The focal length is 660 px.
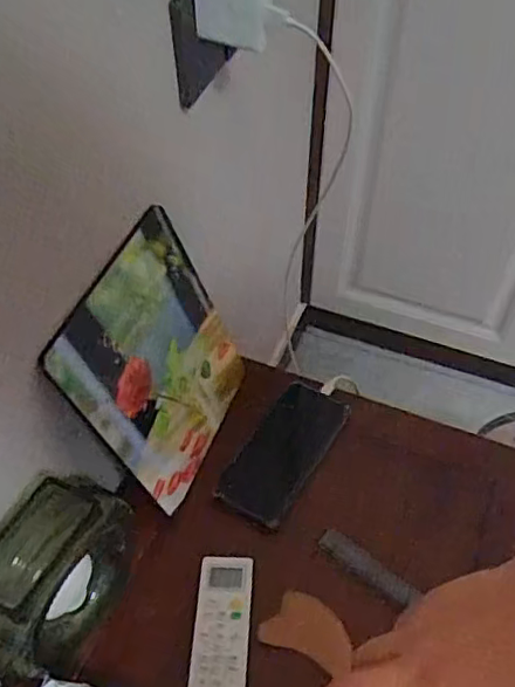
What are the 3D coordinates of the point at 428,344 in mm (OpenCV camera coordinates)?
(395, 3, 1500)

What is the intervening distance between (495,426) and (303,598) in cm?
53.5

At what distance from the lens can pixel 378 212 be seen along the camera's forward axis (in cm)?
117.5

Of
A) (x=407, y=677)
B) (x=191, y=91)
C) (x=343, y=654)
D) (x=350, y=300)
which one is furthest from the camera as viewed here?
(x=350, y=300)

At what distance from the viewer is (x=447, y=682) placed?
29.2cm

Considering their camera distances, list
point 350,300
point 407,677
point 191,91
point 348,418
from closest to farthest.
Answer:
point 407,677, point 191,91, point 348,418, point 350,300

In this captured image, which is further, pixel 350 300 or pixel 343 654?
pixel 350 300

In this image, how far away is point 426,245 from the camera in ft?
3.980

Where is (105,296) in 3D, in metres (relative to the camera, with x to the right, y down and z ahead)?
(-0.124, -0.038, 0.562)

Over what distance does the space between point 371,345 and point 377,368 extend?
0.057 m

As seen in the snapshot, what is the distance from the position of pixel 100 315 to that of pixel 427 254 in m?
0.818

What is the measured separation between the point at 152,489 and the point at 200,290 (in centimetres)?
20.7

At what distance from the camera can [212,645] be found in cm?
57.2

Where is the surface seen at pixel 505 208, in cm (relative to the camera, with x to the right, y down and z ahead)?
(40.7, -22.0, 107.1)

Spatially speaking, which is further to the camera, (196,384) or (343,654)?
(196,384)

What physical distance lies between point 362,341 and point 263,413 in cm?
85.1

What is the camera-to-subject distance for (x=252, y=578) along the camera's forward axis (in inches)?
24.26

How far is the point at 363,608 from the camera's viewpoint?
23.71 inches

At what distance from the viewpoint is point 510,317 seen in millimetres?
1274

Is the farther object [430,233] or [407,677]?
[430,233]

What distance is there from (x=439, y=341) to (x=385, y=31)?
0.760m

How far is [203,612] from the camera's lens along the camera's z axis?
59.2 centimetres

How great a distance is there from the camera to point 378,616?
0.597 m
